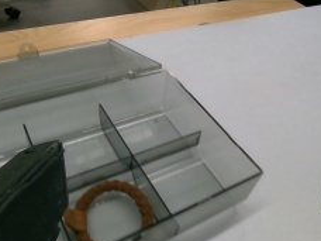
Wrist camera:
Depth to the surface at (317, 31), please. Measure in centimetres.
Roughly 46.1 centimetres.

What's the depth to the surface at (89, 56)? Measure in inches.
It's roughly 12.9 inches from the lens.

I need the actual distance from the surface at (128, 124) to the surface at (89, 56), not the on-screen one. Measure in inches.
I get 4.0 inches.

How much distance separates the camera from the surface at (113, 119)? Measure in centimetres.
26.8 centimetres or so.

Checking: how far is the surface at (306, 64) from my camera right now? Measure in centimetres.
About 38.6 centimetres.

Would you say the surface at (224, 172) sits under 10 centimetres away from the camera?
no

